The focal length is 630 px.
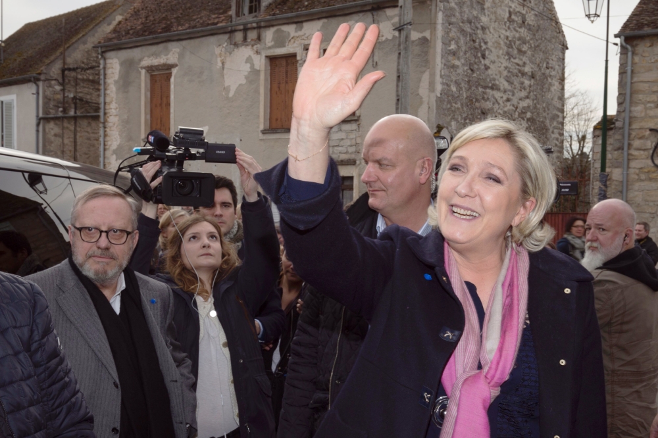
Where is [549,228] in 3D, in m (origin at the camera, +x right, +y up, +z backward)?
(0.84, -0.04, -2.38)

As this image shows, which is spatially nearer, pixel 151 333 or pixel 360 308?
pixel 360 308

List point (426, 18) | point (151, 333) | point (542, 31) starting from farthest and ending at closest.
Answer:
point (542, 31)
point (426, 18)
point (151, 333)

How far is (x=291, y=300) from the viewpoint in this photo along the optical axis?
202 inches

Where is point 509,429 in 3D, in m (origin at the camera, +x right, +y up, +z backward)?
(0.59, -0.69, -2.04)

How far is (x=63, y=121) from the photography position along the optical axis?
20.7 meters

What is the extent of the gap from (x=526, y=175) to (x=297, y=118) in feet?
3.22

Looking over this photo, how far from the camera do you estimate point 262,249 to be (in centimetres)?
367

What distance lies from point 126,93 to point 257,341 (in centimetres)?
1570

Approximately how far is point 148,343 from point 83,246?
23.1 inches

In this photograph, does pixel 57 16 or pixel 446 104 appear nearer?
pixel 446 104

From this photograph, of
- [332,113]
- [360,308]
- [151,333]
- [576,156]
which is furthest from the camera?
[576,156]

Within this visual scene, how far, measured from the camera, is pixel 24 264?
3684 millimetres

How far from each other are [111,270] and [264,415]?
1.22 meters

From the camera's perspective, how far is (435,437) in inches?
74.5

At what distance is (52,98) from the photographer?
810 inches

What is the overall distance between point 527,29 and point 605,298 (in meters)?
14.2

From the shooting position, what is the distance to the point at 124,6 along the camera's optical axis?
867 inches

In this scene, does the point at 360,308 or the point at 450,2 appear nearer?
the point at 360,308

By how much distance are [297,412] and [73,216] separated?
59.5 inches

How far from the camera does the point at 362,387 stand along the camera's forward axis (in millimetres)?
1849

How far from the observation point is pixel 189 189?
366 cm

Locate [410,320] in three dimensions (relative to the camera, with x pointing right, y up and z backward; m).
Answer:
(0.24, -0.30, -1.88)
